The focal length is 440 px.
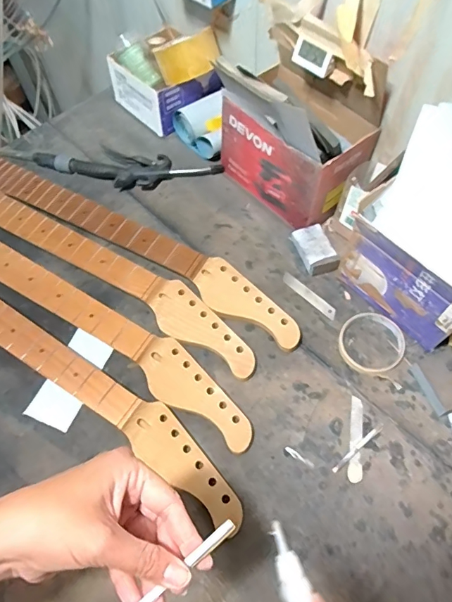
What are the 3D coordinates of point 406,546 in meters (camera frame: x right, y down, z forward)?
(0.199, 0.271, 0.488)

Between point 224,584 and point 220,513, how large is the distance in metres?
0.07

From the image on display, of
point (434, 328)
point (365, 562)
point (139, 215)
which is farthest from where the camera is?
point (139, 215)

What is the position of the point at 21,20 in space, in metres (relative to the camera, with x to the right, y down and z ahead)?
(-0.441, -0.606, 0.953)

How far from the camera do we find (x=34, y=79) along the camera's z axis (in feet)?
4.93

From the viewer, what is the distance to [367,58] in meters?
0.50

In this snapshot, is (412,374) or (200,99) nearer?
(412,374)

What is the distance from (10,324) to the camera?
23.93 inches

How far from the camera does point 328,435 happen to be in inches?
21.49

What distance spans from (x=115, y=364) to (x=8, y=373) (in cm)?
14.3

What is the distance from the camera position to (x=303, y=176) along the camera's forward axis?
24.00 inches

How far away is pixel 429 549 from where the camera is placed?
19.08 inches

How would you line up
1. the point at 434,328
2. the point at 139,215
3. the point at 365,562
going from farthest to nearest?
1. the point at 139,215
2. the point at 434,328
3. the point at 365,562

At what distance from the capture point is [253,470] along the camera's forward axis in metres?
0.53

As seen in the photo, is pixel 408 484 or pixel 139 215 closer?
pixel 408 484

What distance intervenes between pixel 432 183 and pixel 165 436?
0.46 meters

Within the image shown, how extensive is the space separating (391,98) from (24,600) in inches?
28.68

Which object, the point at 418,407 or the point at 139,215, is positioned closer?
the point at 418,407

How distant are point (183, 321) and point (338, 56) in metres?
0.39

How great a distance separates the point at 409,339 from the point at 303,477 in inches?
9.18

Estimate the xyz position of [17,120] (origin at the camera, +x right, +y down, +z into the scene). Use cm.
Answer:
(-58.4, -50.6, 123.7)

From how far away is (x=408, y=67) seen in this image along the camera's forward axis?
525 millimetres

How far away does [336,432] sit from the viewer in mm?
547
